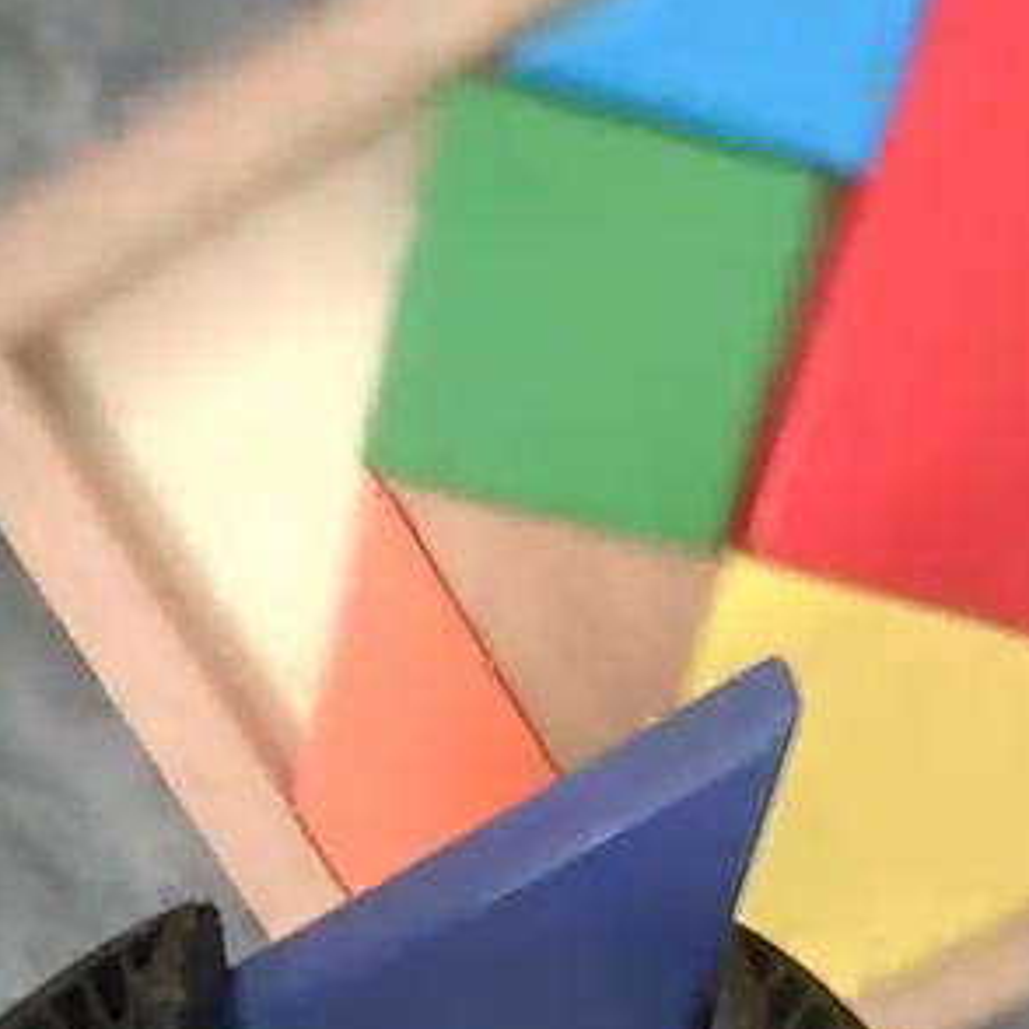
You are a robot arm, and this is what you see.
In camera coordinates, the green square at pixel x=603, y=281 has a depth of 15.0 centimetres.
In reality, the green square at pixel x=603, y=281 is 3.6 centimetres wide.
